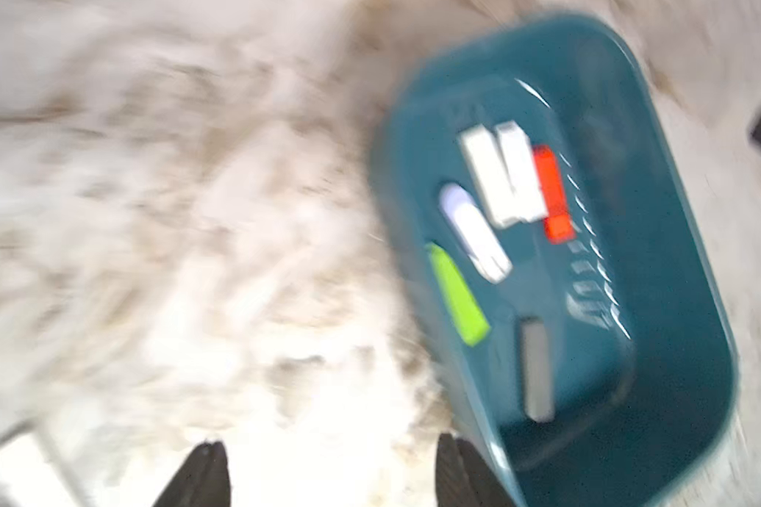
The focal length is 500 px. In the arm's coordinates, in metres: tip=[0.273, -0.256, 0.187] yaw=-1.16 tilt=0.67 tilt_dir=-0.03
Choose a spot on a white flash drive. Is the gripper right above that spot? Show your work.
White flash drive: at (39, 482)
Spot straight below the gripper: (228, 326)
Offset right in the picture ~ -0.082 m
Offset up in the picture ~ -0.059 m
Picture right, in the arm's axes = (cos(yaw), sin(yaw)) = (cos(-1.16), sin(-1.16)) = (0.399, -0.917)
Picture up, in the arm's axes = (-sin(yaw), cos(yaw)) = (0.917, 0.399)
Move = offset right * picture right + offset up * picture up = -0.082 * (0.399, -0.917) + (-0.059) * (0.917, 0.399) = (-0.087, 0.052) m
New position = tip + move = (0.273, -0.256) + (-0.087, 0.052) = (0.186, -0.204) m
Length of the move = sqrt((-0.087)**2 + 0.052**2) = 0.101 m
Lined up (within 0.02 m)? 0.101 >= 0.02, so no
